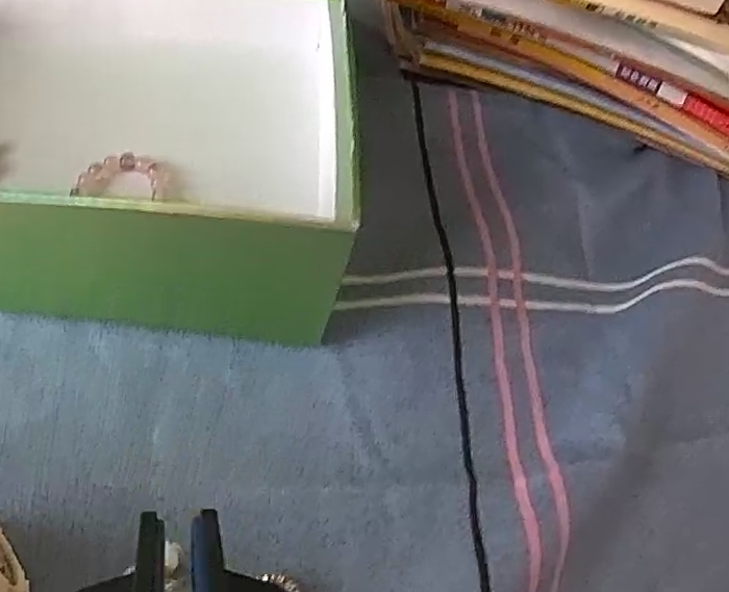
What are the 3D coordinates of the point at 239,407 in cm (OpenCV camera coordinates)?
(-4.6, 4.1, 23.3)

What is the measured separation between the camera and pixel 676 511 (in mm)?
251

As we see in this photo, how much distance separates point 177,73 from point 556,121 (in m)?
0.216

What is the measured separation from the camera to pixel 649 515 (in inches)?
9.67

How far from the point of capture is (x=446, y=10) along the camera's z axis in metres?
0.360

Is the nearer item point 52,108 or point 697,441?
point 697,441

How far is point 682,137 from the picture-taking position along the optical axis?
1.228 ft

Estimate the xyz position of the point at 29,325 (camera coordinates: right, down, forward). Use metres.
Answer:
(-0.132, 0.010, 0.230)

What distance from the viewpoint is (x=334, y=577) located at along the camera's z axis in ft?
0.675

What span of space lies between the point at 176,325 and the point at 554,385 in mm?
162

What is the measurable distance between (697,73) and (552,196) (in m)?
0.126

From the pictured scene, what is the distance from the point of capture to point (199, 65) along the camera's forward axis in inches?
13.23

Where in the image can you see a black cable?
[458, 368]

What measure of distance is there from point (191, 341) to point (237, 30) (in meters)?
0.199

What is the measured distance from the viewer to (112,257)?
0.659 feet

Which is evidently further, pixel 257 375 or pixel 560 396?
pixel 560 396

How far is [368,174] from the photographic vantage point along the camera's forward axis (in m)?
0.310
